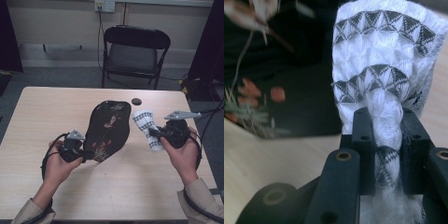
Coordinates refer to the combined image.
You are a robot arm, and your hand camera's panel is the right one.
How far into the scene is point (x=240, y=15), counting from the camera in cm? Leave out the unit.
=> 17.0
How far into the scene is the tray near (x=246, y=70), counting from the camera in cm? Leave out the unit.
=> 20.8
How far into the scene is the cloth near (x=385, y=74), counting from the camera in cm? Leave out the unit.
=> 9.5
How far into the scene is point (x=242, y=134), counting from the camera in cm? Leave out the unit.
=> 30.5
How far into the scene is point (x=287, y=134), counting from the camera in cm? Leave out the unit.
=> 27.7
